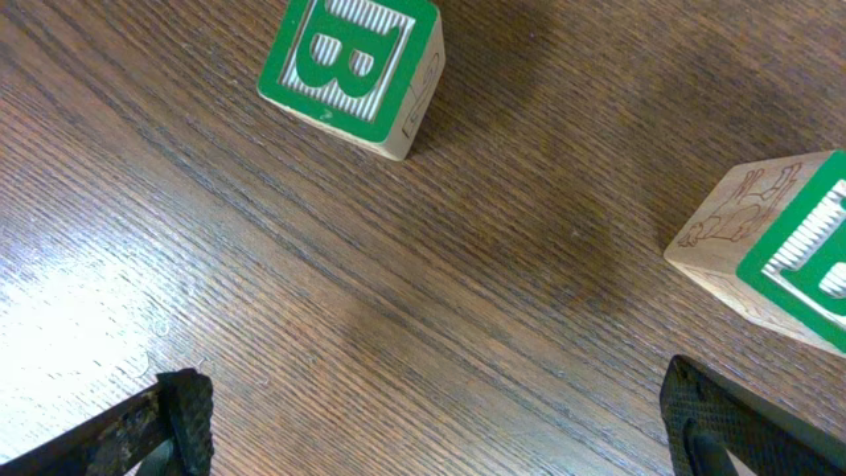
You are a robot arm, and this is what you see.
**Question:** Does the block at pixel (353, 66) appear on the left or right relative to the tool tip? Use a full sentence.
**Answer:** In the photo, the block at pixel (353, 66) is found to the left of the gripper.

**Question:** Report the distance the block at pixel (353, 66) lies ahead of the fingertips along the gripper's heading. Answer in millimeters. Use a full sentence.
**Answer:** Along where the gripper points, the separation between its tips and the block at pixel (353, 66) is 24 millimeters.

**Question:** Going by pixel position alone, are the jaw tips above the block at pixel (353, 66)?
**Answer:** No.

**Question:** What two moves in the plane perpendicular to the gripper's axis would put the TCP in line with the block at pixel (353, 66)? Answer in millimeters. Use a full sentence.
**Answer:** Aligning the claw with the block at pixel (353, 66) in the end effector's frame takes 14 millimeters left and 65 millimeters up.

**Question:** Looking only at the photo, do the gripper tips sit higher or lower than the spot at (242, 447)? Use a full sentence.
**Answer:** In the photo, the gripper tips appear higher than the spot at (242, 447).

